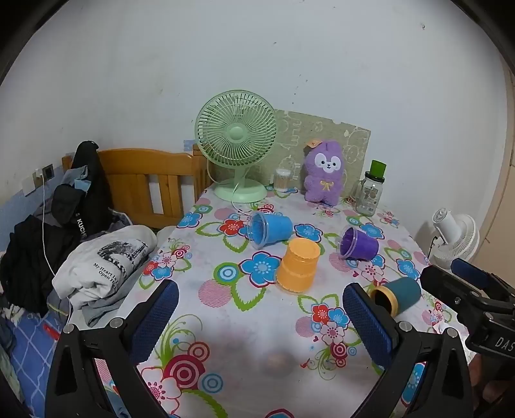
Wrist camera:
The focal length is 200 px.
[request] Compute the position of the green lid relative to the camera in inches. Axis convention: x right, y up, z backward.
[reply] (14.8, 6.9, -20.7)
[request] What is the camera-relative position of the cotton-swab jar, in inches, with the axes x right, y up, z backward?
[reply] (3.1, 6.0, -26.6)
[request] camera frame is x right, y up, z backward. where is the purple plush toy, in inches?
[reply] (8.2, 6.2, -23.6)
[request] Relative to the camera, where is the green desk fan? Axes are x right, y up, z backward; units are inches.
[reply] (-2.2, 7.7, -18.3)
